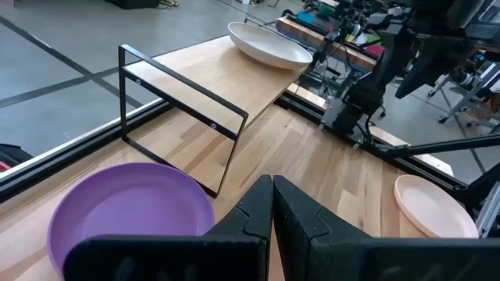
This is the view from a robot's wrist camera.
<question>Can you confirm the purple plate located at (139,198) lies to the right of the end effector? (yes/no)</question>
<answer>no</answer>
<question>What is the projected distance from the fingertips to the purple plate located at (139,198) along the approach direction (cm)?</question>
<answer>22.6cm</answer>
